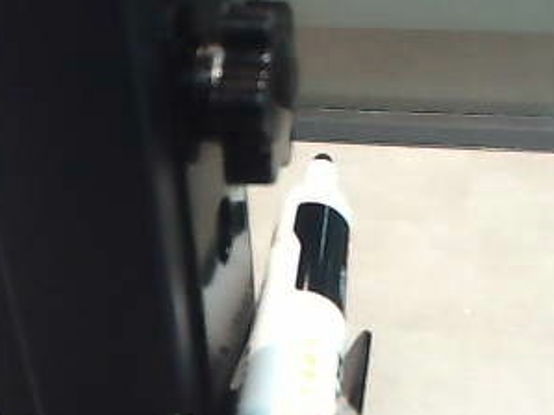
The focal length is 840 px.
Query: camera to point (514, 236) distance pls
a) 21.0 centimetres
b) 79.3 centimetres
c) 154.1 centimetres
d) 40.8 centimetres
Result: c) 154.1 centimetres
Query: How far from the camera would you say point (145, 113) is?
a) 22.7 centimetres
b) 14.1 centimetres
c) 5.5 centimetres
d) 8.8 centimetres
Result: d) 8.8 centimetres
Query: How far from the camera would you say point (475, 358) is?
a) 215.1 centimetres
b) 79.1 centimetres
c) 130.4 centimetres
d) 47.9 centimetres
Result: c) 130.4 centimetres
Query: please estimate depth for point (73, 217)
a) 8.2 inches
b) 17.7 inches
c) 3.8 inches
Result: c) 3.8 inches
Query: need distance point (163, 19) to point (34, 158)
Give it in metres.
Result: 0.021 metres
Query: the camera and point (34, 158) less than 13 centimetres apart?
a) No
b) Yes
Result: b) Yes
